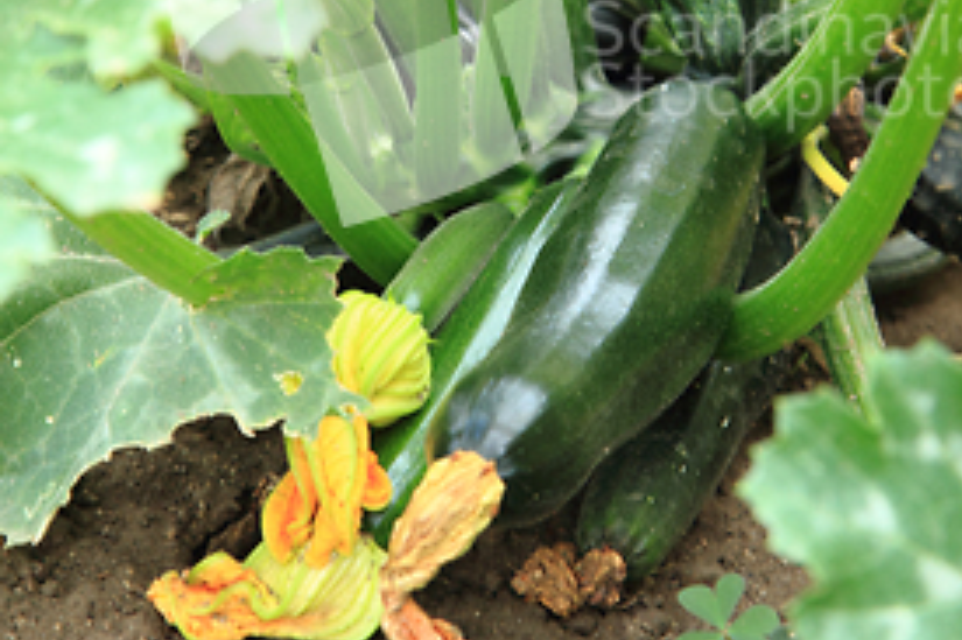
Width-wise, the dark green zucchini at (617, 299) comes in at 7.6 cm.
